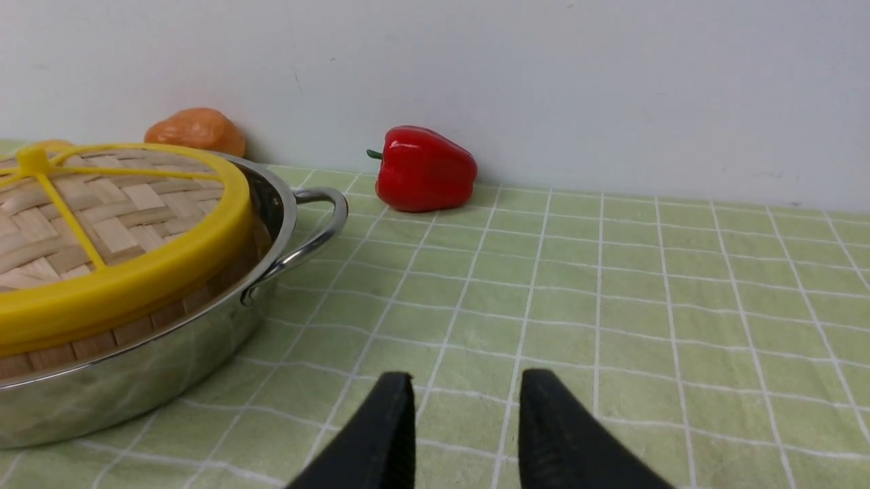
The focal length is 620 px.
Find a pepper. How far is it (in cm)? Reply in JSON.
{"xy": [427, 174], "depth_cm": 53.2}
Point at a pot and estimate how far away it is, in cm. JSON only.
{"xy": [62, 403], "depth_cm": 30.0}
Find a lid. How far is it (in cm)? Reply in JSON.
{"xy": [125, 214], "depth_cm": 34.9}
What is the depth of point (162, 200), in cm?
36.8
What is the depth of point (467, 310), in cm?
43.5
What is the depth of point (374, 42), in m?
0.559
